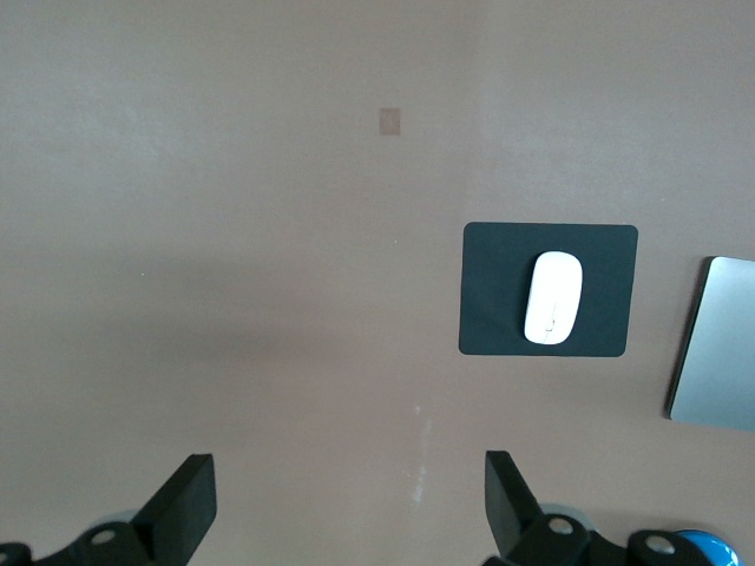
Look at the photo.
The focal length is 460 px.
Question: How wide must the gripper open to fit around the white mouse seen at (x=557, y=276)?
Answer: roughly 5.7 centimetres

